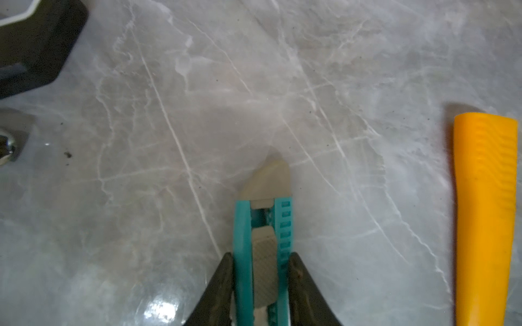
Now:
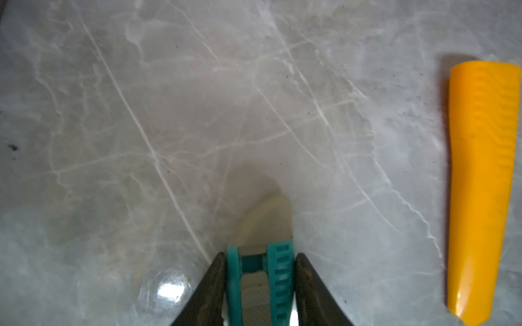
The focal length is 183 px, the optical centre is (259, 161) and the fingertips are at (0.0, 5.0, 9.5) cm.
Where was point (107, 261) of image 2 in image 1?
[135, 267]
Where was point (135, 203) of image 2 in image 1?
[167, 214]
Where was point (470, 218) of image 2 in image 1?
[477, 254]
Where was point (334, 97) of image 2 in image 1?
[350, 133]
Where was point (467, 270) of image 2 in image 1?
[475, 306]
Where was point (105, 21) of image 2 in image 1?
[160, 55]
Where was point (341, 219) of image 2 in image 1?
[354, 245]
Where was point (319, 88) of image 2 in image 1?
[337, 124]
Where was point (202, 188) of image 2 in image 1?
[229, 205]
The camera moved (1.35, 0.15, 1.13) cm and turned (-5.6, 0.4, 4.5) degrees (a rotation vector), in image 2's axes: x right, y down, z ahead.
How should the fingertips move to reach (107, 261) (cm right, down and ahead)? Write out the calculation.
Match in image 1: (135, 267)
Lens distortion: small
Without the rotation = (135, 267) rotated by (5.6, -0.4, -4.5) degrees = (147, 254)
Parallax in x = 147 - 107 = 40 px
Pixels from centre = 147 - 259 = -112 px
Depth = (focal length · move right - pixels from centre · move ahead) / parallax = (183 · 1.35 - (-112) · 1.13) / 40 = (247.05 - (-126.56)) / 40 = 373.61 / 40 = 9.3 cm
Right of the camera ≈ -7.8 cm
Down from the camera ≈ 4.8 cm
Offset = (right, down, depth) - fingertips = (-7.8, 4.8, 9.3) - (0.0, 5.0, 9.5) = (-7.8, -0.2, -0.2) cm
Between the fingers? no
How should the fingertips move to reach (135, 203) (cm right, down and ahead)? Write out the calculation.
Match in image 1: (167, 214)
Lens distortion: small
Without the rotation = (167, 214) rotated by (5.6, -0.4, -4.5) degrees = (171, 202)
Parallax in x = 171 - 135 = 36 px
Pixels from centre = 171 - 259 = -88 px
Depth = (focal length · move right - pixels from centre · move ahead) / parallax = (183 · 1.35 - (-88) · 1.13) / 36 = (247.05 - (-99.44)) / 36 = 346.49 / 36 = 9.6 cm
Right of the camera = (x - centre x) · depth / focal length = (135 - 259) · 9.6 / 183 = -6.5 cm
Down from the camera = (y - centre y) · depth / focal length = (203 - 161) · 9.6 / 183 = 2.2 cm
Offset = (right, down, depth) - fingertips = (-6.5, 2.2, 9.6) - (0.0, 5.0, 9.5) = (-6.5, -2.8, 0.1) cm
Between the fingers? no
